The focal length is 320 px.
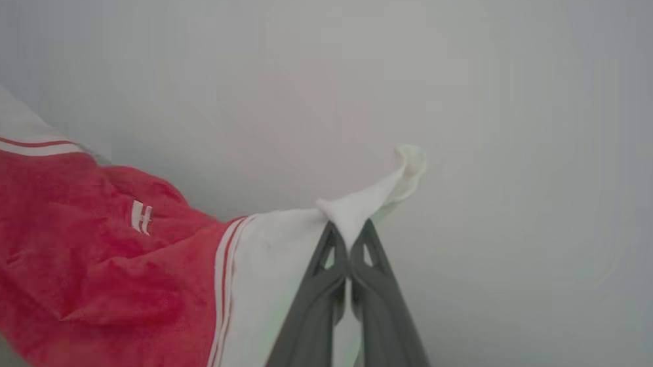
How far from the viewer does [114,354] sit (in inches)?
9.80

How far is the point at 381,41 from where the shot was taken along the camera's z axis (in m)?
0.280

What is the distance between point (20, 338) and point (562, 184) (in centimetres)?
45.8

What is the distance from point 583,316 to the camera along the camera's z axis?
33.2cm

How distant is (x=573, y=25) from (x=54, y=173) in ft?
1.406

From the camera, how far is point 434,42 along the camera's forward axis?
0.861 ft

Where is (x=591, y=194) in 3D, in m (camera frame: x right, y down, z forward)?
(0.231, 0.010, 0.270)

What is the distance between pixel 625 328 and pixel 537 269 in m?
0.108

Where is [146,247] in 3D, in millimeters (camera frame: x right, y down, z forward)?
(-141, 50, 262)

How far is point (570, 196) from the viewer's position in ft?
0.911

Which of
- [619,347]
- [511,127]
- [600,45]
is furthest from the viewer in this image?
[619,347]

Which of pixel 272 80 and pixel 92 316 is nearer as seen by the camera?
pixel 92 316

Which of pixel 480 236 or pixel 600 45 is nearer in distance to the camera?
pixel 600 45

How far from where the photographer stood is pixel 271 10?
309 millimetres

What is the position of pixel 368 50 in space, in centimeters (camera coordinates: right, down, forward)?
(3.8, -12.1, 28.9)

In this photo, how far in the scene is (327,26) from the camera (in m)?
0.294

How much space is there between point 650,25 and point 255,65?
1.100ft

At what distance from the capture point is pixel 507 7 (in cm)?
22.9

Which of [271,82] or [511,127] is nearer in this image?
[511,127]

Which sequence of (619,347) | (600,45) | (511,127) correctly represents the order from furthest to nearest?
1. (619,347)
2. (511,127)
3. (600,45)

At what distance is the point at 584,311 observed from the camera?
0.329m

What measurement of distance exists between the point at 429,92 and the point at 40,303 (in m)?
0.359

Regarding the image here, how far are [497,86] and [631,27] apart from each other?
9.4cm
